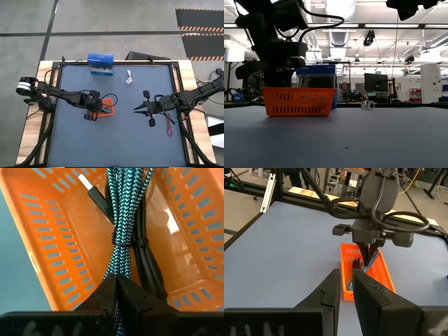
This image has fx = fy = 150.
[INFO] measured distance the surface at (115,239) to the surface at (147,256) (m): 0.03
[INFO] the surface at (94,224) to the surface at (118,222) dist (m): 0.05
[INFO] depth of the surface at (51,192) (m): 0.14
